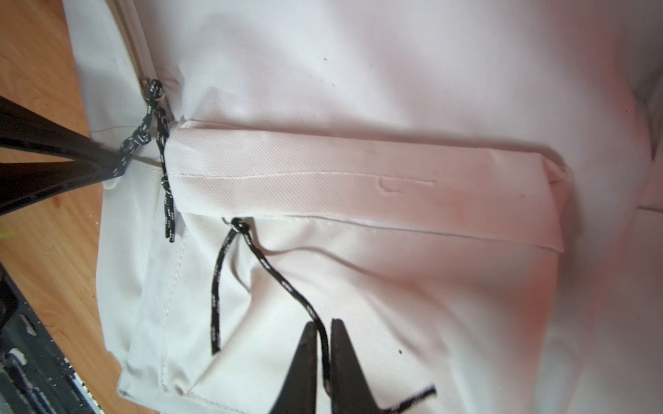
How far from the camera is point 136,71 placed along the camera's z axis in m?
0.14

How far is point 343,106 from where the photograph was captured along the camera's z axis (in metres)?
0.12

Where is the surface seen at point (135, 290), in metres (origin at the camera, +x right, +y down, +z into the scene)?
(-0.141, 0.064, 0.174)

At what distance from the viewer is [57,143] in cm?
13.4

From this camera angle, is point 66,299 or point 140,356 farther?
point 66,299

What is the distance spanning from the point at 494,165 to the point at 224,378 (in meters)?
0.20

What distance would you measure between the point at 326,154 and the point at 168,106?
0.12m

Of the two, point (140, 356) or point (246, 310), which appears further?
point (140, 356)

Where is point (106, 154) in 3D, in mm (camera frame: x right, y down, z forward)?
(-143, -28, 153)

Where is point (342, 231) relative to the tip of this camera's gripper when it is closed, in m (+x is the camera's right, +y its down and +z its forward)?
(0.011, -0.034, 0.032)

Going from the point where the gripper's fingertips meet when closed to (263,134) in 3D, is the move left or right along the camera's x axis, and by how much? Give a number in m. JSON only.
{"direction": "left", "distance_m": 0.031}

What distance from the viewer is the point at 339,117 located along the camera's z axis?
124 millimetres

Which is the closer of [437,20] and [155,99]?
[437,20]

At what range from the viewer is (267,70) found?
13.0cm

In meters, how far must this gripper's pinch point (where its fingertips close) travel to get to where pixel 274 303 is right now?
0.05

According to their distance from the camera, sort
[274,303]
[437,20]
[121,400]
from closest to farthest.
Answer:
1. [437,20]
2. [274,303]
3. [121,400]

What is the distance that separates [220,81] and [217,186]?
6.0 centimetres

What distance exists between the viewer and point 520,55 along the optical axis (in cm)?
10.8

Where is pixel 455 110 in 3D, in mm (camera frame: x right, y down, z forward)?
(65, -42, 115)

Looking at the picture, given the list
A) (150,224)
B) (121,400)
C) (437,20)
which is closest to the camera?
(437,20)

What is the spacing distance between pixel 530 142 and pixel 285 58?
131 millimetres

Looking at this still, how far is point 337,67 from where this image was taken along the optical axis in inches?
4.74

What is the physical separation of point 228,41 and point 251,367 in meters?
0.18

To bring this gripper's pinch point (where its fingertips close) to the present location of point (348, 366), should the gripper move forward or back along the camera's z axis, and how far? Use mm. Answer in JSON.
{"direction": "back", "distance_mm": 26}

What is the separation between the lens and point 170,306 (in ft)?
0.52

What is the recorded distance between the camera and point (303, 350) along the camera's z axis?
2.94 inches

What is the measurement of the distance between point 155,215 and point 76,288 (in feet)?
0.58
